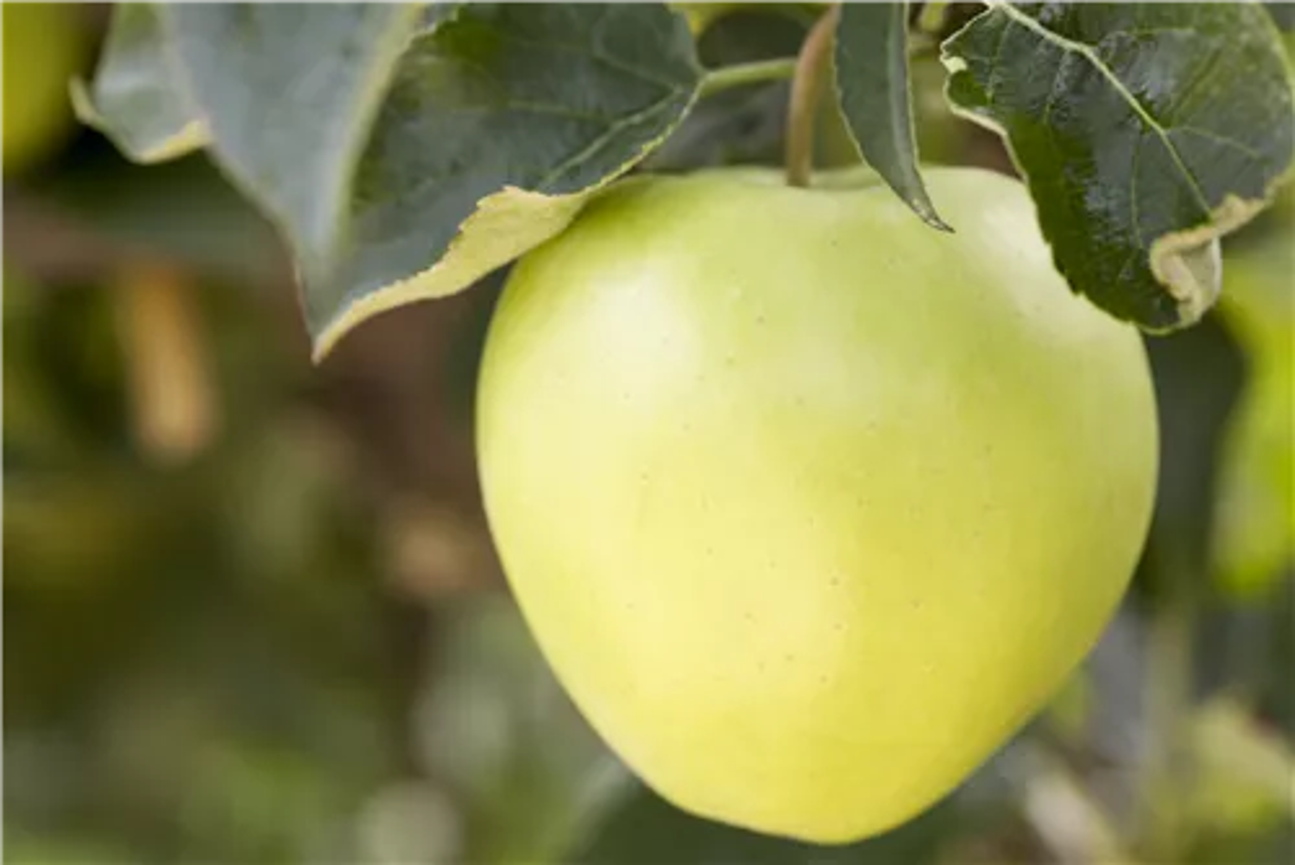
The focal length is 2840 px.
measured distance the apple at (809, 485) to the spot at pixel (1143, 457): 4.5 centimetres.
depth to the spot at pixel (635, 252): 31.5 centimetres.
distance camera to the apple at (809, 485): 30.4 centimetres.
the spot at pixel (322, 317) distance to camera: 30.5 centimetres.
